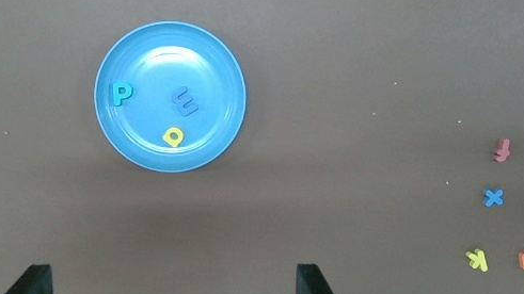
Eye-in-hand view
lateral/vertical alignment correction for the blue plate at x=171, y=86
No need to be exact. Answer in a sentence. The sideways and vertical offset from the gripper's axis to the blue plate at x=171, y=86 is 3 centimetres to the left and 7 centimetres up.
Along the direction of approach, how far does the blue plate at x=171, y=86 lie ahead of the tips? No need to be exact. Answer in a sentence. Only counting the approach direction, the blue plate at x=171, y=86 is forward of the fingertip plane by 40 centimetres.
